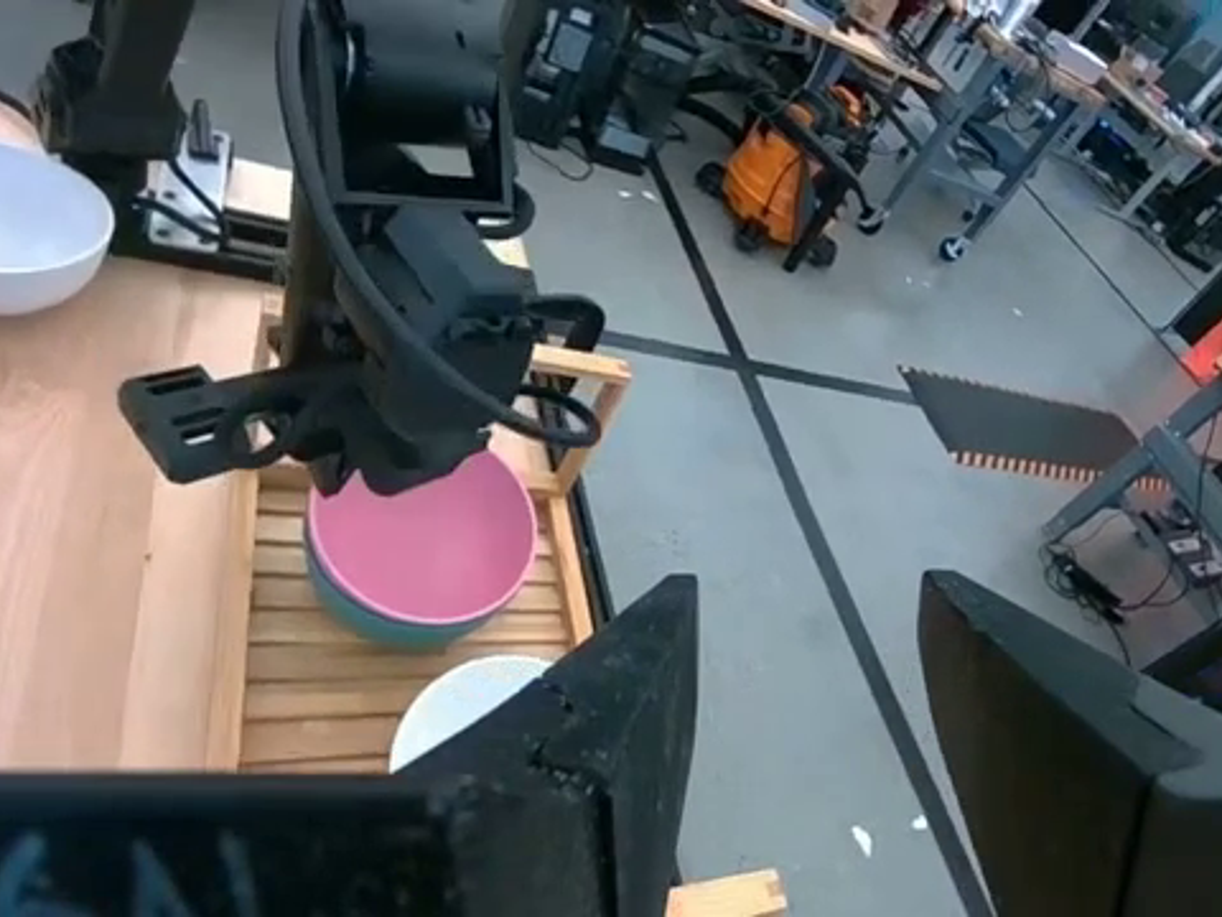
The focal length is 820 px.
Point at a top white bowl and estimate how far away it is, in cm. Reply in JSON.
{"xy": [6, 212], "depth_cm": 61.6}
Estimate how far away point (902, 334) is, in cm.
329.9
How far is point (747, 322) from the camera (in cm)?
280.2
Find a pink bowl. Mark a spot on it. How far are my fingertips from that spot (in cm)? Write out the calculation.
Where the fingertips would meet: at (805, 604), depth ≈ 10.9 cm
Pink bowl: at (426, 548), depth ≈ 58.1 cm
Ahead = object depth - fingertip depth = 58.1 - 10.9 = 47.2 cm
Right of the fingertips ≈ -22.3 cm
Down from the fingertips ≈ 4.1 cm
Straight-line distance = sqrt(ahead^2 + right^2 + down^2) = sqrt(47.2^2 + (-22.3)^2 + 4.1^2) = 52.4 cm
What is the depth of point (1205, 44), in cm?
553.4
